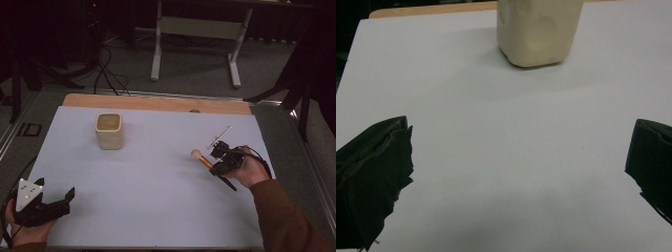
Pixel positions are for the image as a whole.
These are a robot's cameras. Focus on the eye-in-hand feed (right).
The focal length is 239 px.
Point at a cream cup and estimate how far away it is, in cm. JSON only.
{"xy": [539, 25], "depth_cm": 24.8}
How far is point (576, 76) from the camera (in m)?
0.284
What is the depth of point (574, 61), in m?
0.308
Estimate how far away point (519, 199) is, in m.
0.174
